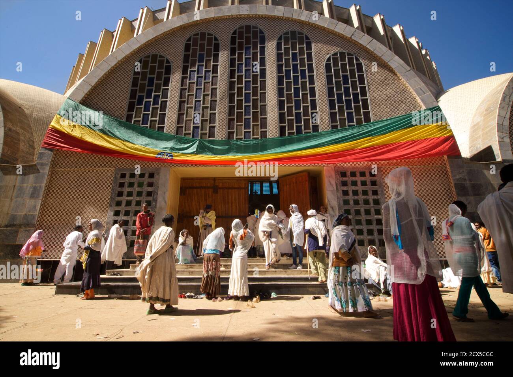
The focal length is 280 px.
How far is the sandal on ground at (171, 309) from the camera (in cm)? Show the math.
Opposite edges: (163, 309), (177, 310)
True size ≈ 20.4 cm
Size in the image = √((177 − 163)² + (310 − 309)²) = 14 px
Distance = focal length × true size ÷ size in the image = 280 × 20.4 ÷ 14 = 408.0 cm
